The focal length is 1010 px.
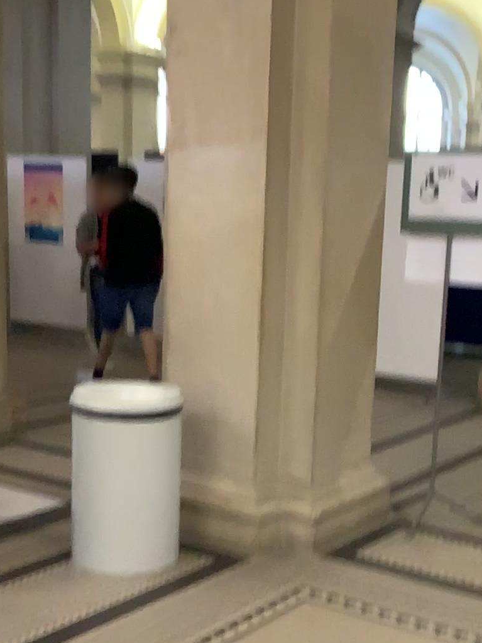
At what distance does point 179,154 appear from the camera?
15.1 feet

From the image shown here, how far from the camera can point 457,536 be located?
468 cm

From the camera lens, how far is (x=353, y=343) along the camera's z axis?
183 inches

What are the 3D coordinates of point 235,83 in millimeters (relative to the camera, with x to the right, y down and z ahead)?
(-18, -996, 4366)

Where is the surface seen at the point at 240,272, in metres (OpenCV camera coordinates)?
(0.00, -0.21, 4.45)

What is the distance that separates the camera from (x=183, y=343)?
4628 mm

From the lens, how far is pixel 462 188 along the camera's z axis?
479cm

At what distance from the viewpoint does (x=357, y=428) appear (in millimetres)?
4784

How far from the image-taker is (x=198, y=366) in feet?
15.0

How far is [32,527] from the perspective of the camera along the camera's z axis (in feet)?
15.4

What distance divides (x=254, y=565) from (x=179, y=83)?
6.98 ft

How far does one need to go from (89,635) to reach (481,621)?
1449 mm

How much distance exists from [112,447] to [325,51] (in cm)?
188

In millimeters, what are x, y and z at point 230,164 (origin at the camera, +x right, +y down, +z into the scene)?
(-39, -671, 4415)

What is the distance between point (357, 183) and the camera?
177 inches
